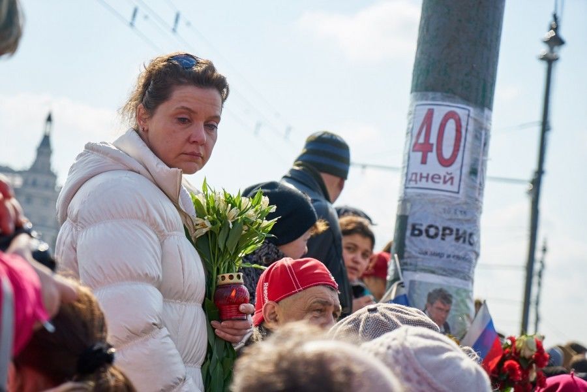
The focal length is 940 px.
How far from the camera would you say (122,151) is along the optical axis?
3908 mm

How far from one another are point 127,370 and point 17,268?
1773mm

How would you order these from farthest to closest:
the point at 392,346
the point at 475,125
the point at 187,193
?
the point at 475,125 > the point at 187,193 > the point at 392,346

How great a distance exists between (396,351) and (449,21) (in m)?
3.49

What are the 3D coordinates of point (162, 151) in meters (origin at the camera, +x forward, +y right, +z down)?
(4.09, -0.57, -0.19)

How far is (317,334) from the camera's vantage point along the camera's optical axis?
192 cm

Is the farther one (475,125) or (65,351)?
(475,125)

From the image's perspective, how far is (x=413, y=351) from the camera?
2.44 m

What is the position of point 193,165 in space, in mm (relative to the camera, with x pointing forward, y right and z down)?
(4152, -440, -133)

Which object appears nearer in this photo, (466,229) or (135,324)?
(135,324)

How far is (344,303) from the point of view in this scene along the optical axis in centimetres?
601

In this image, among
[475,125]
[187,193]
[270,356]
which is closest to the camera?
[270,356]

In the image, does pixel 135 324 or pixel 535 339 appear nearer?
pixel 135 324

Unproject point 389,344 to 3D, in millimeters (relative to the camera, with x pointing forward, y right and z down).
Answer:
(2453, 248, 385)

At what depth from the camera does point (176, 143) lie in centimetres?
409

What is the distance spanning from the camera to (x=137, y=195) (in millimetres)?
3680

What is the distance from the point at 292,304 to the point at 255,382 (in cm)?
305

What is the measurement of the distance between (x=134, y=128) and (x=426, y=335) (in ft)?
6.93

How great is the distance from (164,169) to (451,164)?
237 centimetres

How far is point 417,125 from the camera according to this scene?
5805 mm

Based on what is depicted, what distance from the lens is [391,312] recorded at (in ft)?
11.3

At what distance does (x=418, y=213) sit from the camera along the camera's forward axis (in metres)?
5.75

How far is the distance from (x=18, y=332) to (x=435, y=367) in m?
1.14
